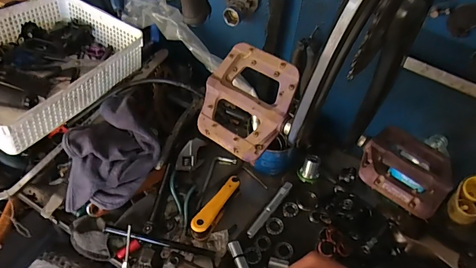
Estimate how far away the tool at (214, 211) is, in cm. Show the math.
Edges: (237, 176), (193, 237)
True size across the line of sight ~ 13.3 cm
Apparent size = sqrt((237 - 193)**2 + (237 - 176)**2) = 75 px
Focal length ~ 350 px
Distance from the camera = focal length * true size / apparent size = 350 * 13.3 / 75 = 62.1 cm
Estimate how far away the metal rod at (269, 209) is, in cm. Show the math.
Edges: (290, 182), (248, 236)
True size across the line of sight ~ 12.6 cm
Apparent size = sqrt((290 - 248)**2 + (236 - 182)**2) = 68 px
Distance from the camera = focal length * true size / apparent size = 350 * 12.6 / 68 = 64.9 cm
